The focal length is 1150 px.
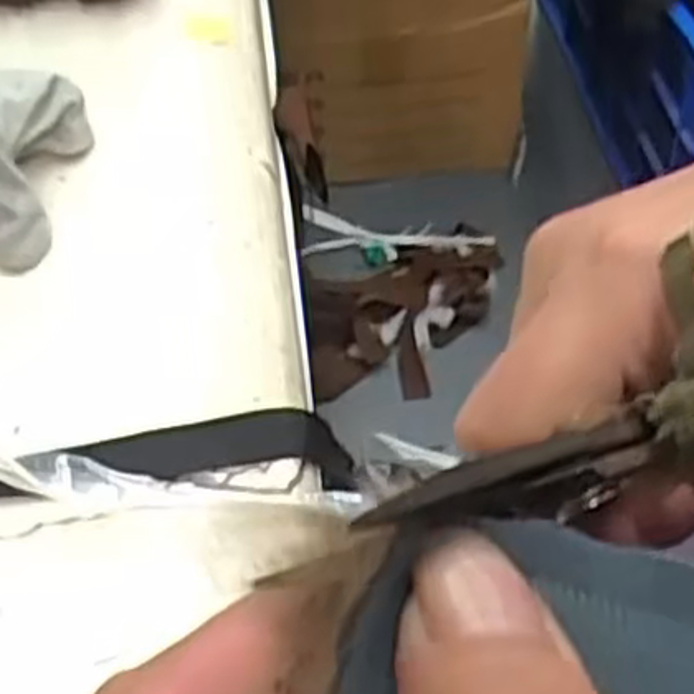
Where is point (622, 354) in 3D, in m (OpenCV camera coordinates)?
(0.048, 0.001, 0.203)

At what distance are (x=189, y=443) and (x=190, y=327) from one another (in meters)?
0.05

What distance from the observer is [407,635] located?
119mm

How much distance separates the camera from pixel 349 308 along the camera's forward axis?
1378mm

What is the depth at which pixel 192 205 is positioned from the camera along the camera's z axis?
449 millimetres

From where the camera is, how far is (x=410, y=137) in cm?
154.2

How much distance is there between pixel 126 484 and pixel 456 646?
25.5cm

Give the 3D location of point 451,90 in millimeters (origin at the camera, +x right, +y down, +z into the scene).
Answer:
(132, -323, 1479)

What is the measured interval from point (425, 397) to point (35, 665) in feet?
3.36

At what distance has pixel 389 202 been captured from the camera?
5.349 feet

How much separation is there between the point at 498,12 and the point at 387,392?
1.507 ft

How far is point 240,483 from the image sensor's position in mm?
374

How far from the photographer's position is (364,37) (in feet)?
4.49

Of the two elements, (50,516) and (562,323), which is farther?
(50,516)

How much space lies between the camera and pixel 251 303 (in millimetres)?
424

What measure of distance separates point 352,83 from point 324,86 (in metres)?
0.04

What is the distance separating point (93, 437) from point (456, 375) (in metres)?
1.00

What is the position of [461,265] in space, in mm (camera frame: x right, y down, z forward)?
(139, -98, 1406)

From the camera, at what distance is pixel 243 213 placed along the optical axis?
0.44 metres
